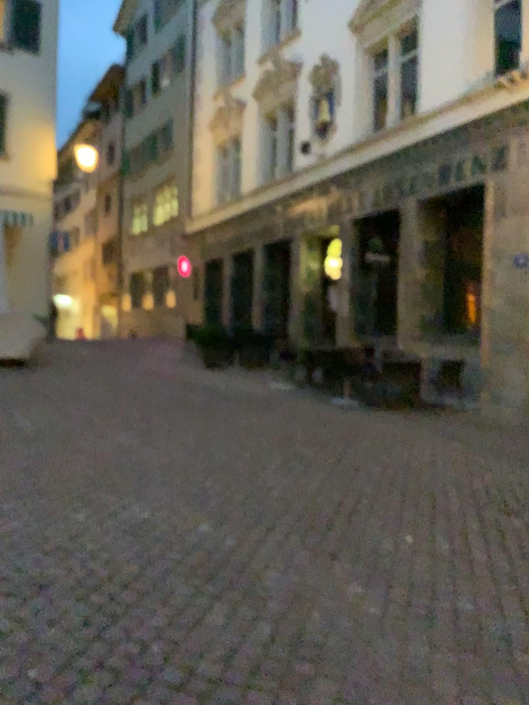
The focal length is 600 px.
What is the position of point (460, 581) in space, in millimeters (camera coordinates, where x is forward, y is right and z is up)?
(3111, 1027, -1234)

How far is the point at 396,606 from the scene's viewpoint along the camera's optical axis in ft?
9.15

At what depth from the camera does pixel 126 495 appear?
12.9 feet

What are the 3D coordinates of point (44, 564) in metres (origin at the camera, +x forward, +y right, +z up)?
(2.88, -1.06, -1.06)

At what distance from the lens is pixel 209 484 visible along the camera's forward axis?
433 centimetres

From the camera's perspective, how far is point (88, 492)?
3896 mm

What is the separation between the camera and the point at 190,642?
2363 mm

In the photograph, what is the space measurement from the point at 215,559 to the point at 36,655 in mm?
1113

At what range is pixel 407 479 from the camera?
4938mm

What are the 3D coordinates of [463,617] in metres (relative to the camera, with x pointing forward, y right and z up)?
(2.74, 0.92, -1.25)

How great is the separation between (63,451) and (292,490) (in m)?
1.85

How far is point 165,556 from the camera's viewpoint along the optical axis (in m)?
3.10

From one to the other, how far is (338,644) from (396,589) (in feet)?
2.07

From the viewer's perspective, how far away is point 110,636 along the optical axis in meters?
2.35

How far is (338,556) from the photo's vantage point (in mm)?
3309
